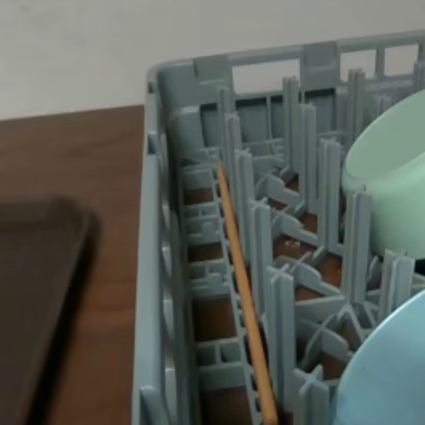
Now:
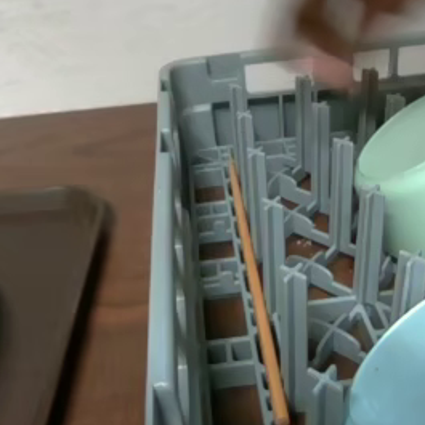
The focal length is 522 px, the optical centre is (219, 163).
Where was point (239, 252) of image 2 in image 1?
[228, 254]
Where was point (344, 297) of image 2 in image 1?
[332, 297]
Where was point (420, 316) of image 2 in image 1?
[408, 314]
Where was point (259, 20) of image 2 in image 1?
[246, 21]
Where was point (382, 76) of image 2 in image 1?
[369, 76]
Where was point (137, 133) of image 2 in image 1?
[124, 136]
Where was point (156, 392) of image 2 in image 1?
[142, 395]
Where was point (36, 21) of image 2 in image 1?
[22, 24]
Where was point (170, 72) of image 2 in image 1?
[158, 75]
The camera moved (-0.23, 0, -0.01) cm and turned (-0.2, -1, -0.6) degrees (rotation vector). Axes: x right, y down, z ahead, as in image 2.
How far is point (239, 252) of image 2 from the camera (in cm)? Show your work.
Same point in image 1: (228, 254)
Lens distortion: small
Corrected for the turn = (228, 254) rotated by (0.2, 1, 0.6) degrees = (236, 252)
Disparity in x = 236 - 239 = -3 px, too small to triangulate
Depth ≈ 36.2 cm
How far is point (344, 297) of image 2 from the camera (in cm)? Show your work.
Same point in image 1: (332, 297)
Lens distortion: small
Corrected for the turn = (332, 297) rotated by (0.2, 1, 0.6) degrees = (340, 297)
Disparity in x = 340 - 344 = -4 px, too small to triangulate
Depth ≈ 30.8 cm
